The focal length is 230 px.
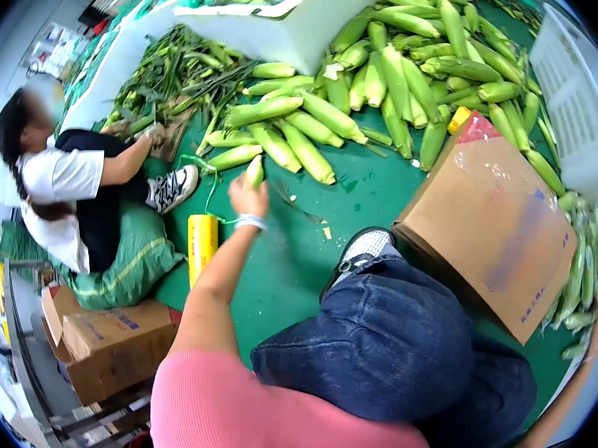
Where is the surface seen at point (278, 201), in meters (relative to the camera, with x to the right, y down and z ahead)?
(-0.060, -0.065, 0.661)

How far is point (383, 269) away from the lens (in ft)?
1.214

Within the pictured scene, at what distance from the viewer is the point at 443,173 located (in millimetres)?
347

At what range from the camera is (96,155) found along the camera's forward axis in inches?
16.85

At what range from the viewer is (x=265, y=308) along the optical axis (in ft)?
2.129

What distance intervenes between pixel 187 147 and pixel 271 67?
1.424ft

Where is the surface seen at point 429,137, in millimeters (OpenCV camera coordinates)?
(344, -225, 502)

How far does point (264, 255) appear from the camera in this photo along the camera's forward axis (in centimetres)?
67.5

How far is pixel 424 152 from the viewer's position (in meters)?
0.511

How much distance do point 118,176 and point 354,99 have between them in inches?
27.47

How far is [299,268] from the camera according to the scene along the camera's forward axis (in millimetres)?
631

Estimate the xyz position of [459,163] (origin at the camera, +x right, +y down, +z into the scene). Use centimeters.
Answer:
(29.4, -11.0, 33.4)

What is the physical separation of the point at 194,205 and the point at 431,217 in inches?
28.32

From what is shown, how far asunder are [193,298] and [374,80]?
0.630 m

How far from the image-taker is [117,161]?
480mm

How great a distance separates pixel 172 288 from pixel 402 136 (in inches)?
36.11

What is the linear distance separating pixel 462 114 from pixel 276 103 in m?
0.504

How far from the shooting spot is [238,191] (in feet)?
1.745
